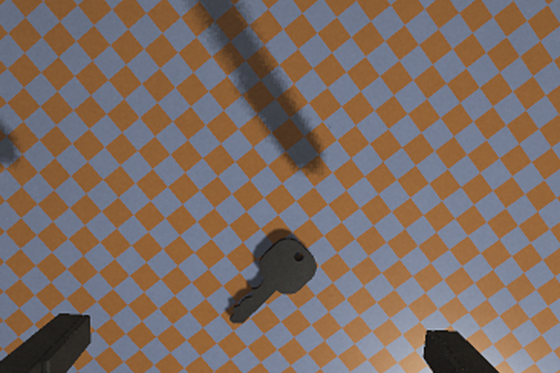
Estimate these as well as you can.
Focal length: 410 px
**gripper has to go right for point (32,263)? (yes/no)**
no

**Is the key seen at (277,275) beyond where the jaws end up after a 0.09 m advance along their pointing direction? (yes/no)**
no

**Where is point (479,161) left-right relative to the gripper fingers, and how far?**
About 9.2 cm right, I think.

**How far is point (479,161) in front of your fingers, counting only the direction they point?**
Approx. 5.2 cm.

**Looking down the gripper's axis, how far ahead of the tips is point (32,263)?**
Around 4.7 cm to go.

